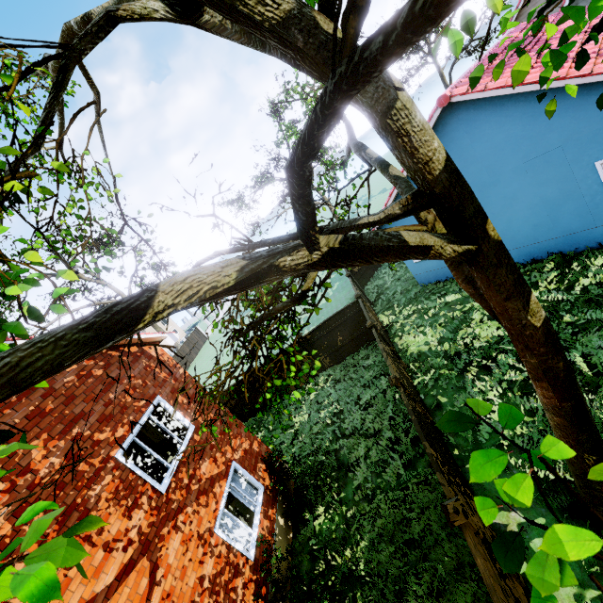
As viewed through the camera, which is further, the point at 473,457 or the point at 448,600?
the point at 448,600

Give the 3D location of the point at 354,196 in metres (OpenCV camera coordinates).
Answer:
(1.24, -2.46, 7.05)

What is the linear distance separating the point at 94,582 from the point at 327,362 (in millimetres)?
11186

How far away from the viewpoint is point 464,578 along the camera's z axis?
19.3ft

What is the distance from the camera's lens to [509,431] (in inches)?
285

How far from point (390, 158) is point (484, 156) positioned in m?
71.6

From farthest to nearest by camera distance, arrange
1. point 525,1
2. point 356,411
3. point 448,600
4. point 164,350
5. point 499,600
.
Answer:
1. point 525,1
2. point 356,411
3. point 164,350
4. point 448,600
5. point 499,600

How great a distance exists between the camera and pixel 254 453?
395 inches

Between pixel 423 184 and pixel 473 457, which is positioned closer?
pixel 473 457

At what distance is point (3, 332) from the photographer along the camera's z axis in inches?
84.0

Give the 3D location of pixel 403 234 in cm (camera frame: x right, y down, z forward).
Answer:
(92, -60, 270)

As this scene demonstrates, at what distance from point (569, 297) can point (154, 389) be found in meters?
12.4

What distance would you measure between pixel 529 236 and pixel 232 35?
12224mm

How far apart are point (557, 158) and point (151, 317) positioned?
12.3 metres

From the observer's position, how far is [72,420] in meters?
6.12

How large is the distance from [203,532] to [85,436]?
347 centimetres

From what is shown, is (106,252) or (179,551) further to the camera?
(179,551)

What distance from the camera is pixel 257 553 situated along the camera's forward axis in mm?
7816

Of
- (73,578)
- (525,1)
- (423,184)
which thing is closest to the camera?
(423,184)

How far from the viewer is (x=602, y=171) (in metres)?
8.79

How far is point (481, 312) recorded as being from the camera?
11438 millimetres

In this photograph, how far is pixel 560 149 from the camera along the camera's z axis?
354 inches

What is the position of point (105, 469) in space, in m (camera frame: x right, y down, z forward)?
(-3.96, 3.39, 6.07)
